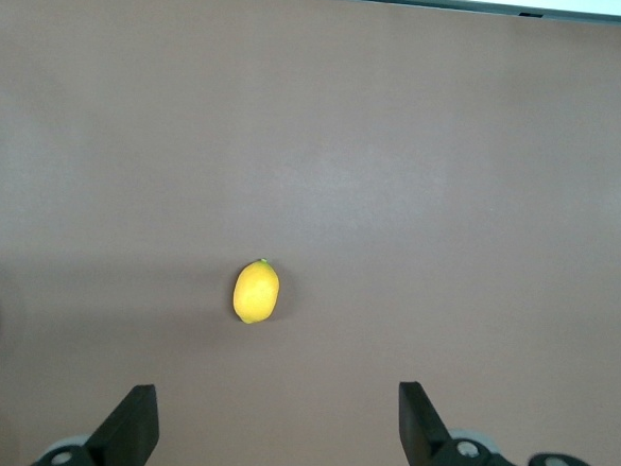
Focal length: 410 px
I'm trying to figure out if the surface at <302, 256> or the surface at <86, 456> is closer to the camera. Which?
the surface at <86, 456>
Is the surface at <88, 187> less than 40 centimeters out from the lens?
nope
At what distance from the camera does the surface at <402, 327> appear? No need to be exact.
63 centimeters
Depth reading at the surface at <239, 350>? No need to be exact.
61 centimeters
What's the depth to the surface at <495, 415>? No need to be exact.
65 centimeters
